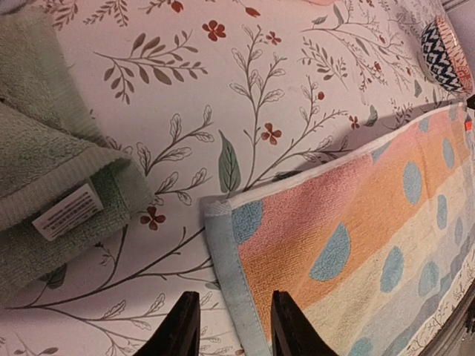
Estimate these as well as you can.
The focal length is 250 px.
From the jaws, how far left or right is the sage green cloth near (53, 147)? A rough figure will do. Reply in plain English.
About 3 inches to the left, I think.

Vertical misalignment, gripper frame, to the sage green cloth: how much and which way? A rough figure will do. Reply in plain English.
Just 2 inches up.

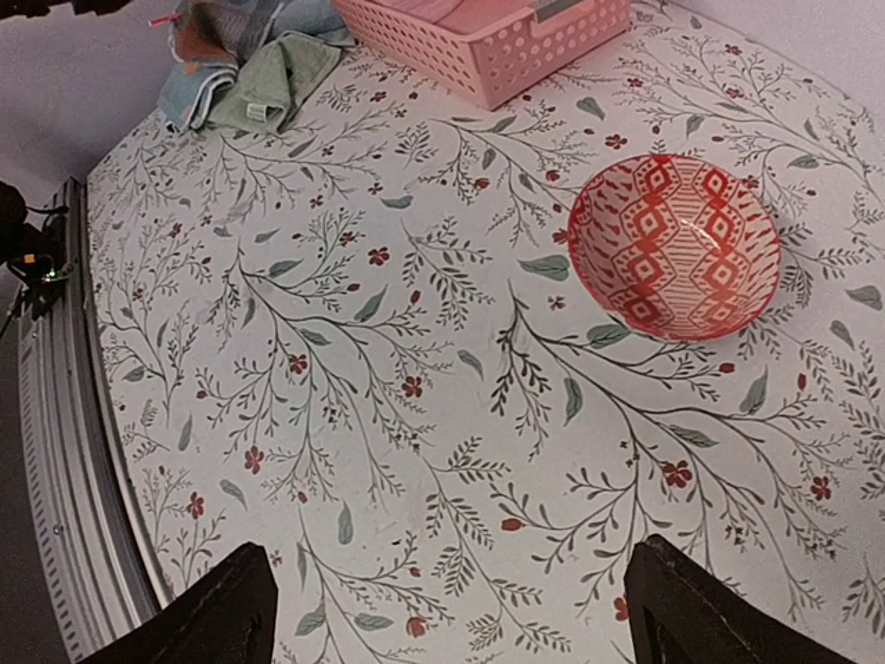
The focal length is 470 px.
Vertical misalignment, gripper frame, to the pink basket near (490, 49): how much and which way? A rough figure will do. Reply in plain English.
Just 6 inches up.

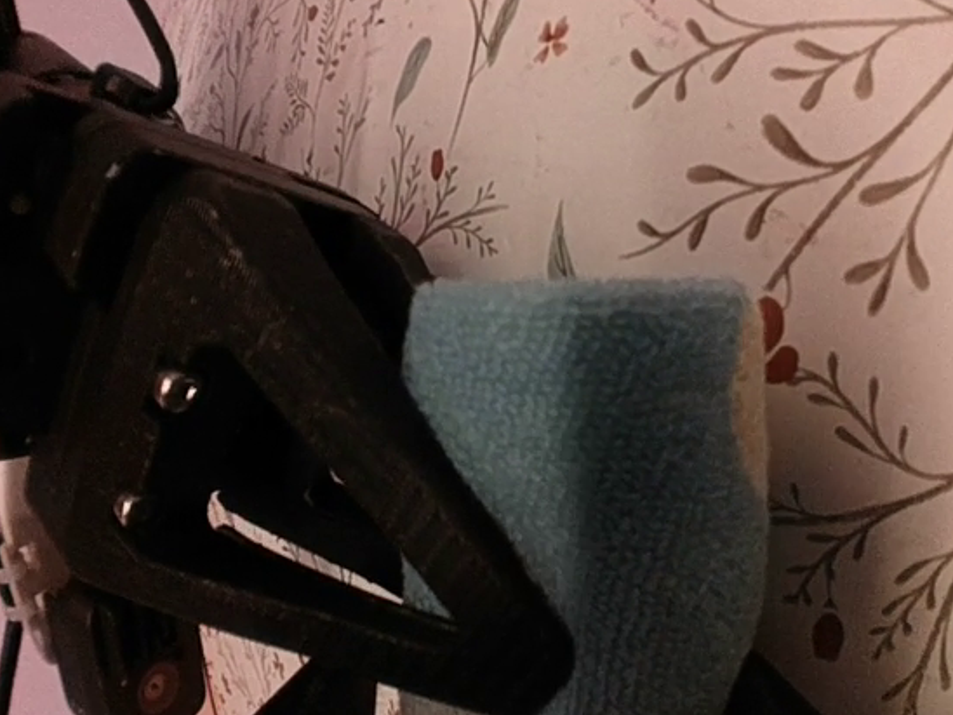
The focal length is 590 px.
Vertical misalignment, gripper frame, to the blue towel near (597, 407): how much and which way? A rough figure will do. Reply in plain English.
Just 2 inches up.

